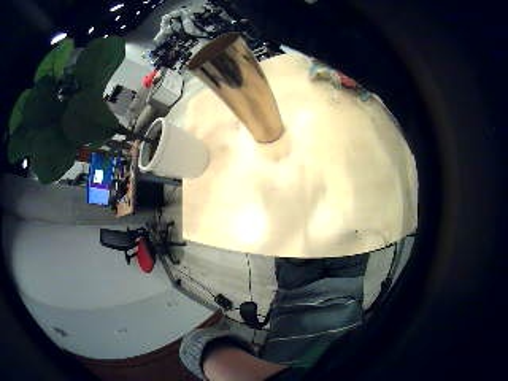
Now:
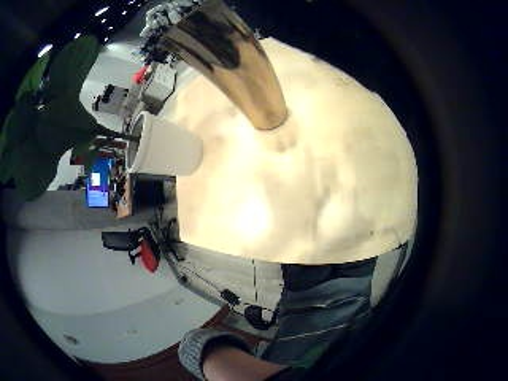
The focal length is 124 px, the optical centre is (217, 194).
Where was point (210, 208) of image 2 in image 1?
[212, 209]
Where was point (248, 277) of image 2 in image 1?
[242, 282]
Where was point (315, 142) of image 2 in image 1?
[306, 154]
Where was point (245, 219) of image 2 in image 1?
[243, 219]
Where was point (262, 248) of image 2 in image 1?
[258, 245]
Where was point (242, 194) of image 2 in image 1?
[242, 197]
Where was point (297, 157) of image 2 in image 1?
[290, 167]
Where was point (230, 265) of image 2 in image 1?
[226, 271]
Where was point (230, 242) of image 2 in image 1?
[230, 239]
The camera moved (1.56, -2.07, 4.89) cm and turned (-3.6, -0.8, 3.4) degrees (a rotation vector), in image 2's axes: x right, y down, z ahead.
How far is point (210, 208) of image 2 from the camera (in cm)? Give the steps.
Match in image 1: (212, 209)
Lens distortion: small
Corrected for the turn = (212, 209) rotated by (3.6, 0.8, -3.4) degrees = (214, 201)
Parallax in y = 201 - 208 = -7 px, too small to triangulate
Depth ≈ 40.5 cm
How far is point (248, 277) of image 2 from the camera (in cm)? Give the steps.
Match in image 1: (242, 282)
Lens distortion: too large to triangulate
Depth ≈ 116.7 cm
